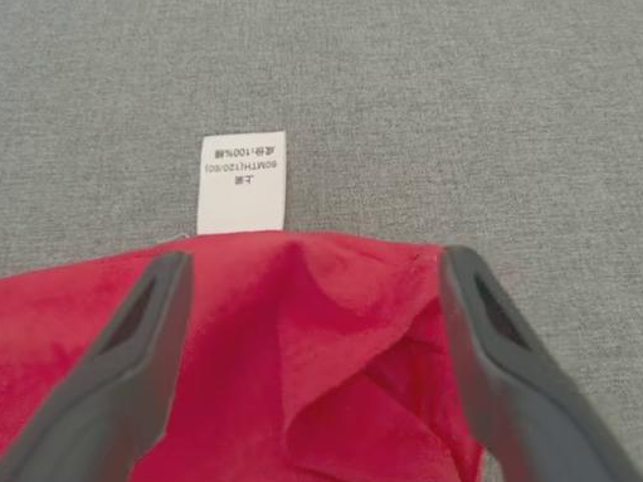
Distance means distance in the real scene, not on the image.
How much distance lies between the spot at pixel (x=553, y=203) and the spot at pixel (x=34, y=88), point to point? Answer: ~19.1 cm
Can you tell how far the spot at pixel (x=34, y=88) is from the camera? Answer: ~23.0 cm
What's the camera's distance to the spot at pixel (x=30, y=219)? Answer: ~19.8 cm
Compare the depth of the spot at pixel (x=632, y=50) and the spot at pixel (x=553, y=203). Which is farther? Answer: the spot at pixel (x=632, y=50)
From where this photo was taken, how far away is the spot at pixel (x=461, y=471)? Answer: ~14.3 cm
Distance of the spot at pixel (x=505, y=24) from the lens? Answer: ~25.6 cm
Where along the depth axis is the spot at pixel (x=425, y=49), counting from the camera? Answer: ~24.5 cm
